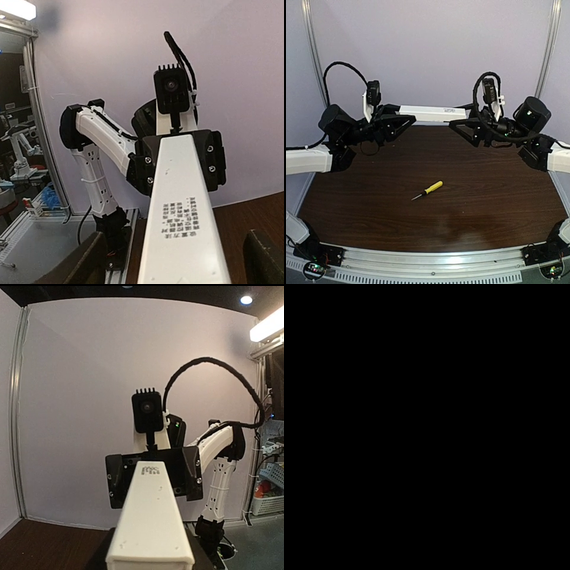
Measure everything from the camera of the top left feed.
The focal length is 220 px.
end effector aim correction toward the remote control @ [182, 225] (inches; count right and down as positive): [+0.1, -0.8]
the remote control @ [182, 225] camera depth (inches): 3.2
